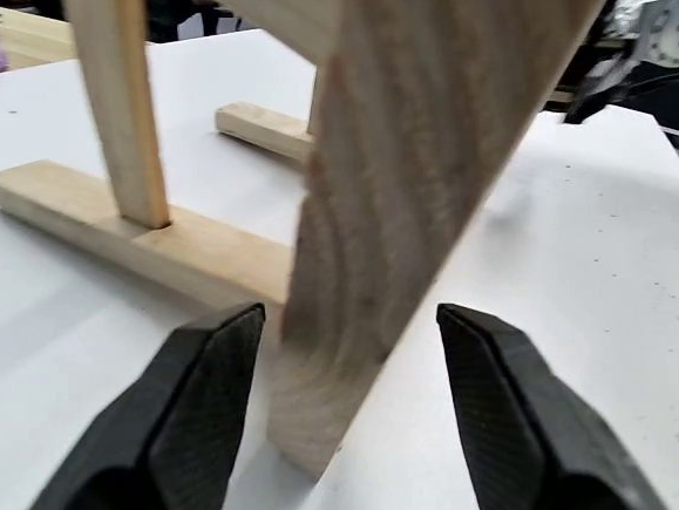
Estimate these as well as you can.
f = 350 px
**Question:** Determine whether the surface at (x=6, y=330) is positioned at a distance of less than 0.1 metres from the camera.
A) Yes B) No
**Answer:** B) No

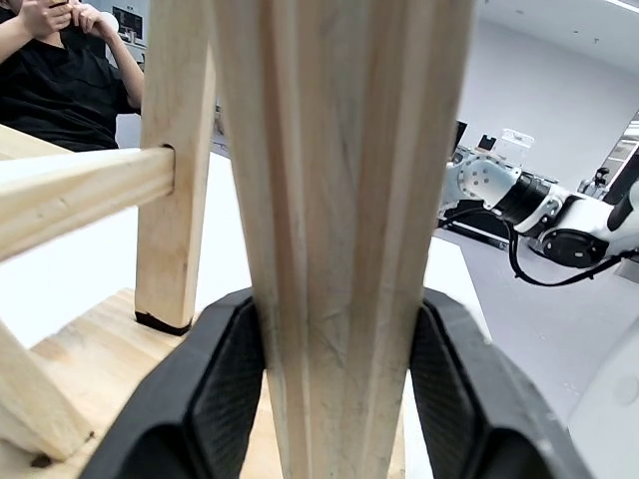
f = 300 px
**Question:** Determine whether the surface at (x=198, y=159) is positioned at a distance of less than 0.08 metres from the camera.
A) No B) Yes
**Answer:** A) No

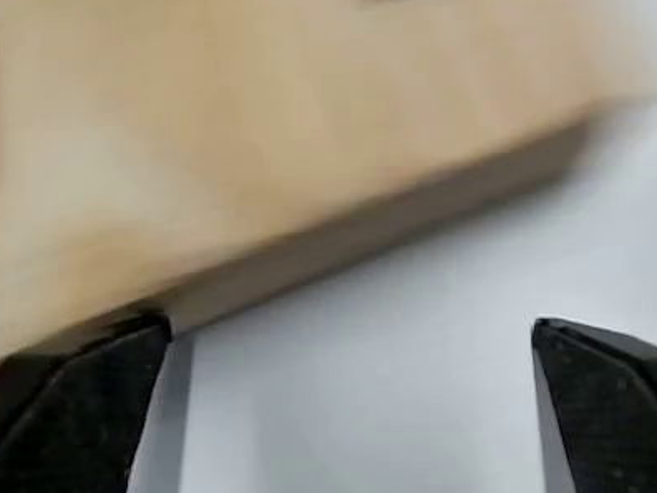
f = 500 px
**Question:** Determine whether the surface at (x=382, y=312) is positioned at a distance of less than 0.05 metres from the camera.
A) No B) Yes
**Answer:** A) No

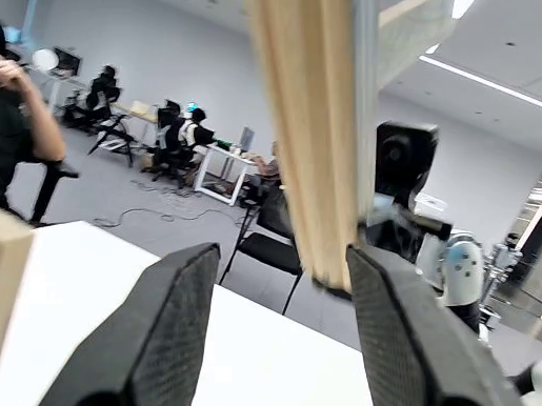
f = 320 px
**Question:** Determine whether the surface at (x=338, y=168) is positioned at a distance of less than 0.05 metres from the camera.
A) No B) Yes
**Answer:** A) No

